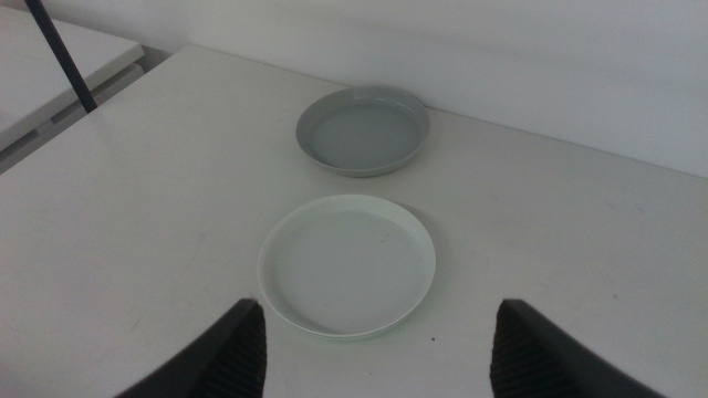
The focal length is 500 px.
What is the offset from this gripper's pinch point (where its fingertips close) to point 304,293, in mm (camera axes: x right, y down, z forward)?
(-51, 63, 397)

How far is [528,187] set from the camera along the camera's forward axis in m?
0.60

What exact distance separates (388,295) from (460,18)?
359 mm

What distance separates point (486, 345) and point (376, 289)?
0.12 metres

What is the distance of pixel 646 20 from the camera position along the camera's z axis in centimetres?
51.9

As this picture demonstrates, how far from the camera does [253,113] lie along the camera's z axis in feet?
2.48

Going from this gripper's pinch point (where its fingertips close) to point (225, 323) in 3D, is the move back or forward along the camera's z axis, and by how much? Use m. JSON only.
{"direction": "back", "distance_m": 0.019}

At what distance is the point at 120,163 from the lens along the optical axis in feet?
2.27

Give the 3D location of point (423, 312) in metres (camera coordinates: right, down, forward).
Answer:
(0.075, 0.109, 0.494)

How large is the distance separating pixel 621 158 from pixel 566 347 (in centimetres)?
62.0

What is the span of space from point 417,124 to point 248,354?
0.63m

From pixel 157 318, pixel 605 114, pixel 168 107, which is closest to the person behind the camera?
pixel 157 318

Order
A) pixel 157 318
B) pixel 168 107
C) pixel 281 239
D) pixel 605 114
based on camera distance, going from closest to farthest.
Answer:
pixel 157 318 → pixel 281 239 → pixel 605 114 → pixel 168 107

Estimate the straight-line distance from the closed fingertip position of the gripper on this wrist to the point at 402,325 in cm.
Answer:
38.0

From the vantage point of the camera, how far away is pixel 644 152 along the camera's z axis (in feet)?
2.01

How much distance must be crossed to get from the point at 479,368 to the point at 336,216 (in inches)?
9.14

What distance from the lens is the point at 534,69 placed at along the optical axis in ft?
2.03

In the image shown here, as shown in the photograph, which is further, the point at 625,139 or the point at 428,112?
the point at 428,112

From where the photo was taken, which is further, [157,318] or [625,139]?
[625,139]

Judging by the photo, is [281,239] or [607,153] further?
[607,153]

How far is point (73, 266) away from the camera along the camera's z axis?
0.57 meters

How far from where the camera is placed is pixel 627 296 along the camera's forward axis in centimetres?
48.9

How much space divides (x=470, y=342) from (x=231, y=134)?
0.44 meters

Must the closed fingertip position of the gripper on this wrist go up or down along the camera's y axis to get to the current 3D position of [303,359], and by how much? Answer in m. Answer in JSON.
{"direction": "down", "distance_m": 0.116}

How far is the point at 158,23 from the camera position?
3.086 ft

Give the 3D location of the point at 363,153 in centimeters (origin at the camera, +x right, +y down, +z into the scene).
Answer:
(2.2, -6.5, 67.0)

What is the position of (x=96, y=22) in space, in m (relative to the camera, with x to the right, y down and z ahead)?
(-0.519, -0.371, 1.042)
